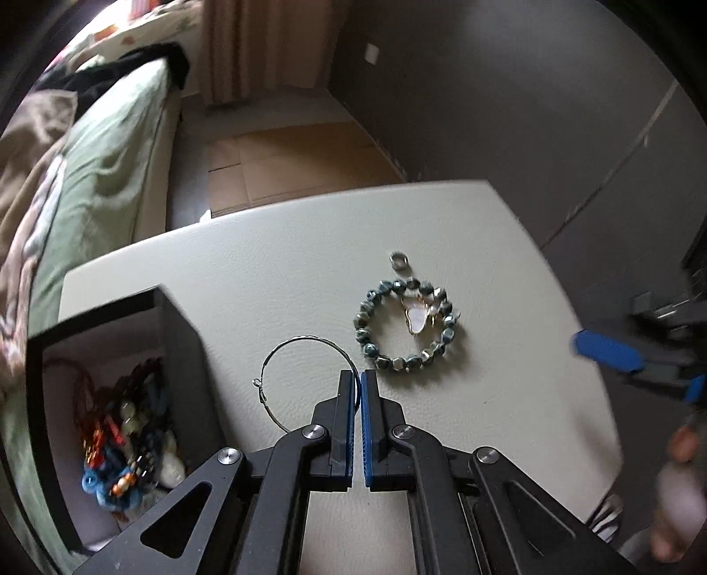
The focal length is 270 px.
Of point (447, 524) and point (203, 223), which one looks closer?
point (447, 524)

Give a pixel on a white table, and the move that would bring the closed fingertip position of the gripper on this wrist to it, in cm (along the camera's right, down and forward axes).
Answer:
(274, 266), offset (-5.3, -6.1, 4.0)

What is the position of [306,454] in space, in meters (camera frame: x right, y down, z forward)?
(-0.014, 0.042, 0.069)

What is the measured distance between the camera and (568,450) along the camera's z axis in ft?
0.486

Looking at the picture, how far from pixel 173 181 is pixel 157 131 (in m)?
0.278

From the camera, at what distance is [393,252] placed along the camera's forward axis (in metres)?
0.193

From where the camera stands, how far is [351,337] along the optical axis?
0.161 m

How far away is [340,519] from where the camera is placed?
11.4 centimetres

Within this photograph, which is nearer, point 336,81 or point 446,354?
point 446,354

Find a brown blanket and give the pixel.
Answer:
[31, 177]

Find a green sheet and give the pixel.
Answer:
[111,177]

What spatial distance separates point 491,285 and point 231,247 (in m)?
0.197

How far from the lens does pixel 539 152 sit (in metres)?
0.427

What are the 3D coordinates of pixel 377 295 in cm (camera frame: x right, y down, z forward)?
(1.3, -0.7, 16.8)

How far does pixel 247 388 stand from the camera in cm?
13.6

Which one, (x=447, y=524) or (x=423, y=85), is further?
(x=423, y=85)

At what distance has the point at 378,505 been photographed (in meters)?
0.121

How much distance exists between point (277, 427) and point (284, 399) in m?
0.016

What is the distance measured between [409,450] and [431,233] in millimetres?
178

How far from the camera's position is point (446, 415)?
15.0 cm
